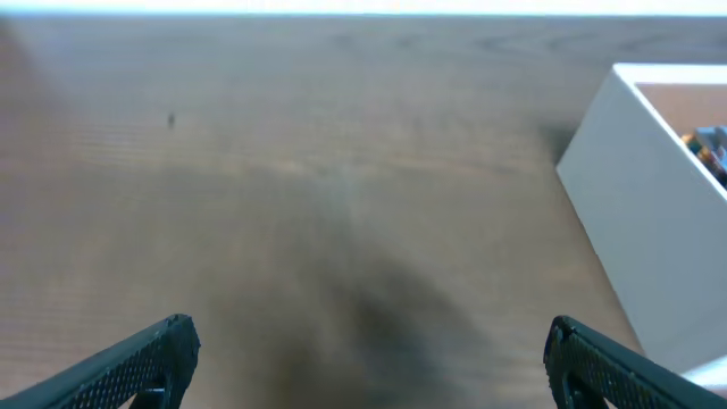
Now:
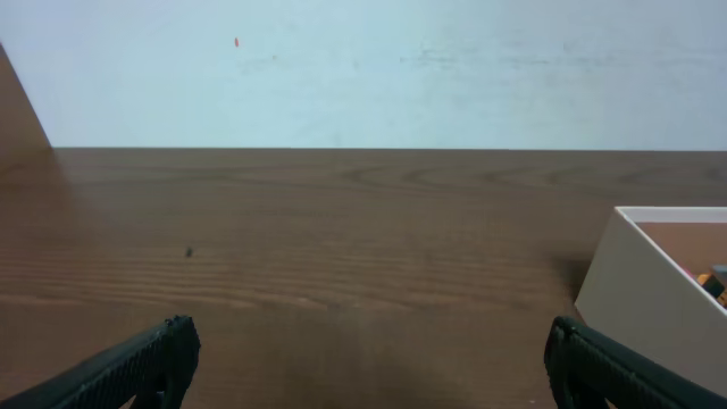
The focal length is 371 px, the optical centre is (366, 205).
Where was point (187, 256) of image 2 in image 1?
[170, 122]
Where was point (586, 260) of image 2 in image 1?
[571, 129]
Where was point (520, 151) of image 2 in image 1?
[523, 15]
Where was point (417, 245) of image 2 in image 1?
[406, 113]
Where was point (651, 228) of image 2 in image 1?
[648, 90]
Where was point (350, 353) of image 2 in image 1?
[338, 212]
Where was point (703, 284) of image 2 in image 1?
[687, 145]
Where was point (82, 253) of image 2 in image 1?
[56, 121]
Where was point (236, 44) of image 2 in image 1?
out of view
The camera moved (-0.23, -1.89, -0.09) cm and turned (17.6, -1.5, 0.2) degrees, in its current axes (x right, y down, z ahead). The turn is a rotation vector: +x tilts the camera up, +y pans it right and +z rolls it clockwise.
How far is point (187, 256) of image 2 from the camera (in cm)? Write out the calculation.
Same point in image 1: (170, 122)
Lens distortion: small
Without the rotation = (170, 122) rotated by (-17.6, 1.5, -0.2) degrees = (186, 238)
Parallax in y = 238 - 256 = -18 px
Pixels from centre = 238 - 205 = 33 px
Depth = (focal length * move down - pixels from centre * move ahead) / parallax = (371 * (-1.89) - 33 * (-0.09)) / (-18) = (-701.19 - (-2.97)) / (-18) = -698.22 / (-18) = 38.8 cm
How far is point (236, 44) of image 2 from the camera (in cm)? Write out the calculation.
Same point in image 1: out of view, so can't triangulate
Depth by eye ≈ 53.5 cm
